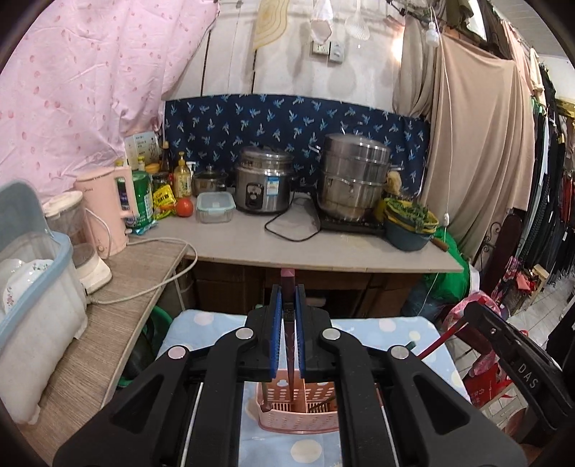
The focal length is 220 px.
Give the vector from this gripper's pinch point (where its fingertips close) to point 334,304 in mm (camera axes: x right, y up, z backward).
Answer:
(257, -364, -1038)

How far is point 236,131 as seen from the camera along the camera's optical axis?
3.310 feet

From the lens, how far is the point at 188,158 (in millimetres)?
1080

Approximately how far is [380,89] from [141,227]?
53.91 inches

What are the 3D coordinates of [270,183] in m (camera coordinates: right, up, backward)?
(-0.068, 0.191, -0.846)

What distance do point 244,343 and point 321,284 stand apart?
0.79 metres

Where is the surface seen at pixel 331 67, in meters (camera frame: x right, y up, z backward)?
(0.234, 0.902, -0.940)

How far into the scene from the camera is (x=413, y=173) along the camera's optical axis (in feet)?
3.30

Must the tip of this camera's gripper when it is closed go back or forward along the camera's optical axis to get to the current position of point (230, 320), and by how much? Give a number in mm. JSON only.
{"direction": "forward", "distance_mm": 346}

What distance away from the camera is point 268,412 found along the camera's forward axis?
0.661 feet

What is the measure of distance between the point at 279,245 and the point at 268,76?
90.6 centimetres

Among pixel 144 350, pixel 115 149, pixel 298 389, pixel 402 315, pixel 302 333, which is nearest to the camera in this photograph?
pixel 302 333

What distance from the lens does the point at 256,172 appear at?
0.82m

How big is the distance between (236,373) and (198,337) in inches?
17.56

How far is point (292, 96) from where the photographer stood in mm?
922

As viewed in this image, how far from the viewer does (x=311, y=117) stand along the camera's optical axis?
0.97 meters

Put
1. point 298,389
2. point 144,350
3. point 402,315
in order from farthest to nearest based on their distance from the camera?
point 402,315
point 144,350
point 298,389

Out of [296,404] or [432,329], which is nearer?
[296,404]

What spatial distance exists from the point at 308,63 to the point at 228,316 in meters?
1.22

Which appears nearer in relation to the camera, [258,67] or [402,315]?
[258,67]

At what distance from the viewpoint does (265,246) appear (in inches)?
27.94

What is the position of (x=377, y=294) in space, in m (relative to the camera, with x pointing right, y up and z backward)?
(0.402, -0.275, -0.908)

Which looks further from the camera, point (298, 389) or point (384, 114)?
point (384, 114)

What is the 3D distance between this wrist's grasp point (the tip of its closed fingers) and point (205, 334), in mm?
400

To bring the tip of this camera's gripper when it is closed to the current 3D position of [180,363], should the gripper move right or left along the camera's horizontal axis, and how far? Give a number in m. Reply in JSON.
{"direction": "left", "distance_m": 0.035}

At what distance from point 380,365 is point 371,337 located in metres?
0.47

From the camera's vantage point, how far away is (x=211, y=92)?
0.98 meters
